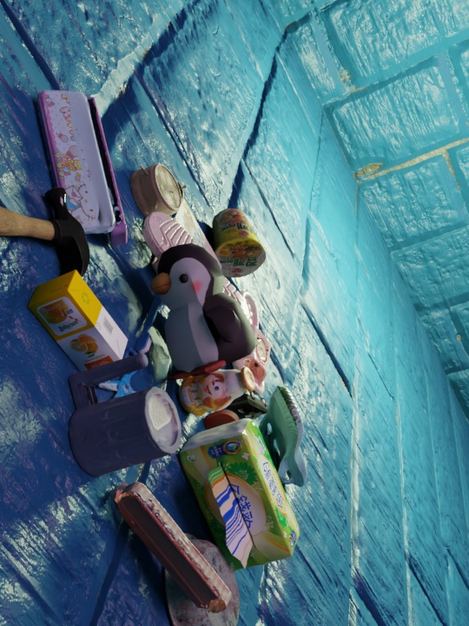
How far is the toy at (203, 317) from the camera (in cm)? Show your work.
Edges: (183, 244), (218, 367)
Actual size ~ 18.5 cm
Size in the image = sqrt((218 - 183)**2 + (367 - 244)**2) = 128 px
Focal length ~ 800 px
Distance = focal length * actual size / size in the image = 800 * 18.5 / 128 = 115.6 cm
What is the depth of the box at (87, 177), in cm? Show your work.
Edges: (73, 91), (113, 245)
Actual size ~ 22.2 cm
Size in the image = sqrt((113 - 73)**2 + (245 - 91)**2) = 159 px
Distance = focal length * actual size / size in the image = 800 * 22.2 / 159 = 111.7 cm
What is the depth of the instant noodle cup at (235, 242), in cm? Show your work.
Edges: (222, 210), (249, 274)
Actual size ~ 13.0 cm
Size in the image = sqrt((249 - 222)**2 + (274 - 210)**2) = 69 px
Distance = focal length * actual size / size in the image = 800 * 13.0 / 69 = 150.7 cm
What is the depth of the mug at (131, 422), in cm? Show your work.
Edges: (68, 437), (174, 404)
Actual size ~ 12.9 cm
Size in the image = sqrt((174 - 68)**2 + (437 - 404)**2) = 111 px
Distance = focal length * actual size / size in the image = 800 * 12.9 / 111 = 93.0 cm
